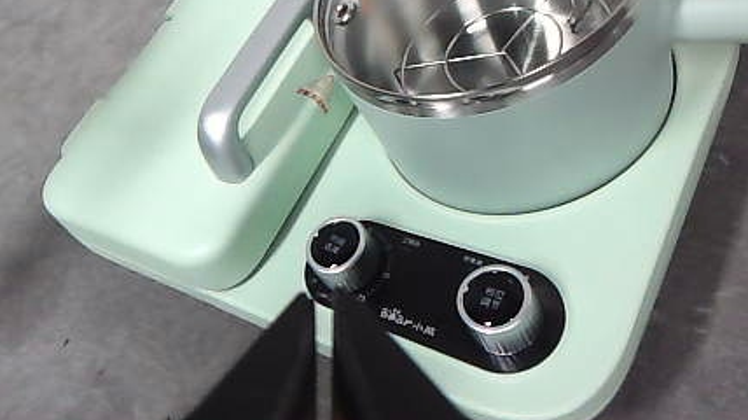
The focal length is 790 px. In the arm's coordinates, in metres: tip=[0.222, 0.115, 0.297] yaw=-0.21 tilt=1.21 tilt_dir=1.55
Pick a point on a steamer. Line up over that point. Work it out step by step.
Steamer: at (533, 158)
Going straight down, the gripper lands: below the picture
Offset right in the picture ≈ 0.022 m
Offset up in the picture ≈ 0.170 m
Picture right, in the arm's axes = (cos(yaw), sin(yaw)) = (cos(-0.21), sin(-0.21)) = (0.978, -0.208)
Picture up, in the arm's axes = (-sin(yaw), cos(yaw)) = (0.208, 0.978)
Move = offset right × picture right + offset up × picture up = 0.022 × (0.978, -0.208) + 0.170 × (0.208, 0.978) = (0.057, 0.162) m
New position = tip + move = (0.222, 0.115) + (0.057, 0.162) = (0.279, 0.277) m
Length of the move = √(0.057² + 0.162²) = 0.172 m
Lined up before moving (within 0.02 m)? 0.172 ≥ 0.02, so no
